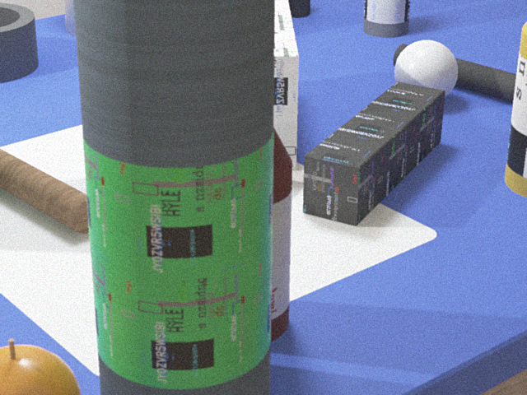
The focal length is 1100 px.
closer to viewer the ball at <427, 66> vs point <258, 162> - point <258, 162>
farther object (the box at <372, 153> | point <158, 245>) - the box at <372, 153>
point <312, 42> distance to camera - 112 centimeters
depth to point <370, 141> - 77 centimeters
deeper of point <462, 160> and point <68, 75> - point <68, 75>
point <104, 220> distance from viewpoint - 49 centimeters
